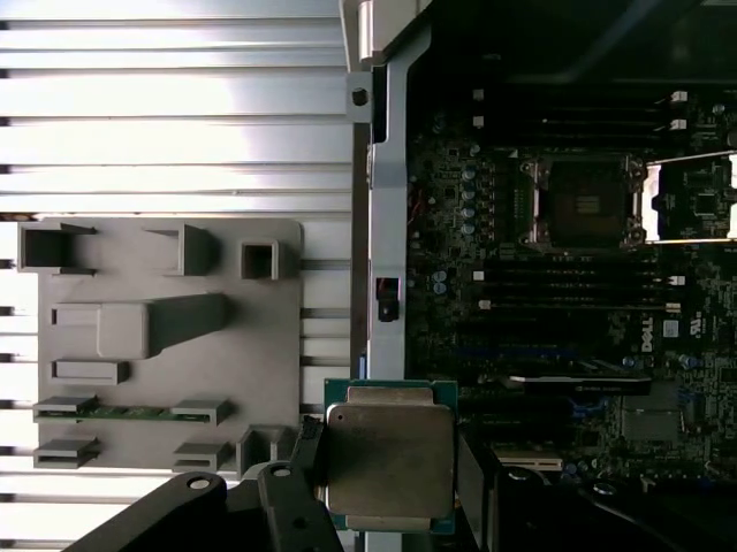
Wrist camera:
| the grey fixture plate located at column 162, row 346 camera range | 25 cm |
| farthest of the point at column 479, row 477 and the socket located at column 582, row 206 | the socket located at column 582, row 206 |
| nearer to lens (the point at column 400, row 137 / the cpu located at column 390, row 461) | the cpu located at column 390, row 461 |
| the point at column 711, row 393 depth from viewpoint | 35 cm |
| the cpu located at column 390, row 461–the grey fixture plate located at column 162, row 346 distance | 16 cm |
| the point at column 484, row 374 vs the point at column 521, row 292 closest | the point at column 484, row 374 |
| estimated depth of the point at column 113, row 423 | 38 cm |
